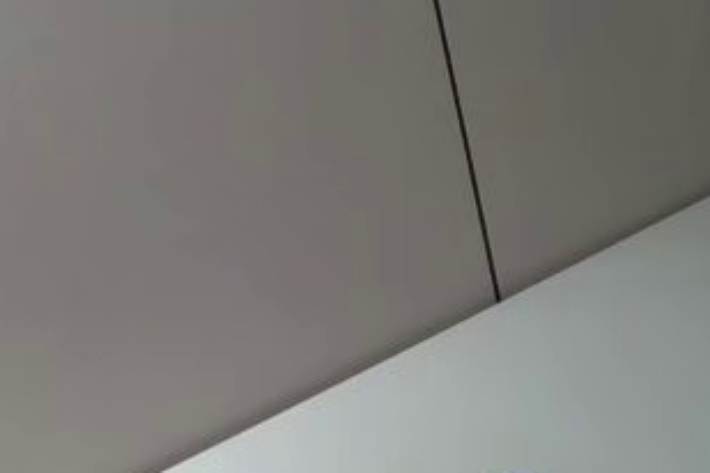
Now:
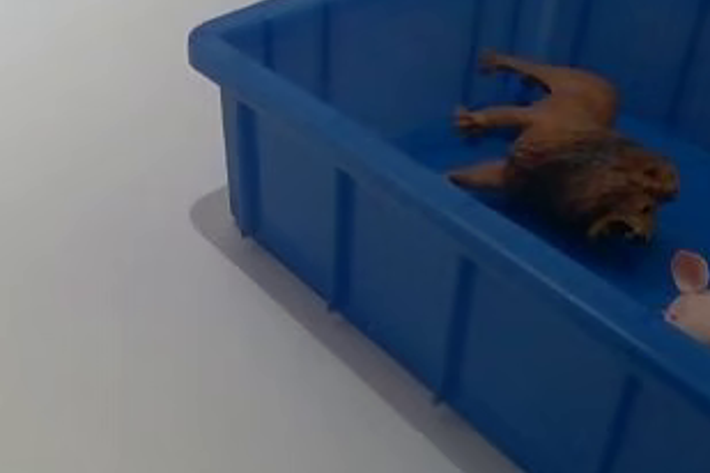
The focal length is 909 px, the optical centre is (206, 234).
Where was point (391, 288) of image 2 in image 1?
out of view
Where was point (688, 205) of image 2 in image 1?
out of view
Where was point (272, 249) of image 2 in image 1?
out of view
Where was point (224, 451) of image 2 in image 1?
out of view
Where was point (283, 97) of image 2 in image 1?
out of view
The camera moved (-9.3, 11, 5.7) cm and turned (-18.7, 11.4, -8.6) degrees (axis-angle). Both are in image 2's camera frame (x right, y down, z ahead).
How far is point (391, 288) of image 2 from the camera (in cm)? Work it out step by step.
In image 1: out of view, so can't triangulate
Depth: about 24.7 cm
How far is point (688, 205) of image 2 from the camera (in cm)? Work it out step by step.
In image 1: out of view, so can't triangulate
Depth: about 30.7 cm
